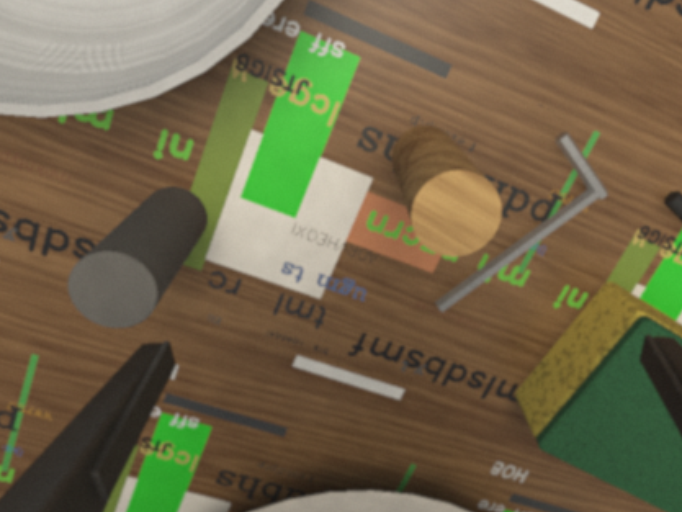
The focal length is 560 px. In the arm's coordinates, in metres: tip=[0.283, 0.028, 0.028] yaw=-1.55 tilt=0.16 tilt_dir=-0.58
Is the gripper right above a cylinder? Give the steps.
Cylinder: pixel (445, 193)
Spot straight below the gripper: (376, 190)
Error right in the picture ≈ 0.016 m
Error up in the picture ≈ 0.020 m
Picture right, in the arm's axes = (cos(yaw), sin(yaw)) = (cos(-1.55), sin(-1.55)) = (0.021, -1.000)
Picture up, in the arm's axes = (-sin(yaw), cos(yaw)) = (1.000, 0.021)
Move = error right × picture right + error up × picture up = 0.016 × (0.021, -1.000) + 0.020 × (1.000, 0.021) = (0.020, -0.016) m
Target = tip + move = (0.283, 0.028) + (0.020, -0.016) = (0.303, 0.012) m
Length of the move = √(0.020² + (-0.016)²) = 0.026 m
Lined up (within 0.02 m)? 0.026 ≥ 0.02, so no
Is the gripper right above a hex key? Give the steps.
Hex key: pixel (543, 228)
Spot straight below the gripper: (376, 190)
Error right in the picture ≈ 0.071 m
Error up in the picture ≈ -0.018 m
Picture right, in the arm's axes = (cos(yaw), sin(yaw)) = (cos(-1.55), sin(-1.55)) = (0.021, -1.000)
Picture up, in the arm's axes = (-sin(yaw), cos(yaw)) = (1.000, 0.021)
Move = error right × picture right + error up × picture up = 0.071 × (0.021, -1.000) + (-0.018) × (1.000, 0.021) = (-0.017, -0.071) m
Target = tip + move = (0.283, 0.028) + (-0.017, -0.071) = (0.266, -0.043) m
Length of the move = √((-0.017)² + (-0.071)²) = 0.073 m
Lined up (within 0.02 m)? 0.073 ≥ 0.02, so no
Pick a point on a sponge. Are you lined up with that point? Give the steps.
Sponge: pixel (625, 417)
Spot straight below the gripper: (376, 190)
Error right in the picture ≈ 0.100 m
Error up in the picture ≈ -0.093 m
Picture right, in the arm's axes = (cos(yaw), sin(yaw)) = (cos(-1.55), sin(-1.55)) = (0.021, -1.000)
Picture up, in the arm's axes = (-sin(yaw), cos(yaw)) = (1.000, 0.021)
Move = error right × picture right + error up × picture up = 0.100 × (0.021, -1.000) + (-0.093) × (1.000, 0.021) = (-0.091, -0.102) m
Target = tip + move = (0.283, 0.028) + (-0.091, -0.102) = (0.192, -0.074) m
Length of the move = √((-0.091)² + (-0.102)²) = 0.137 m
Lined up (within 0.02 m)? 0.137 ≥ 0.02, so no
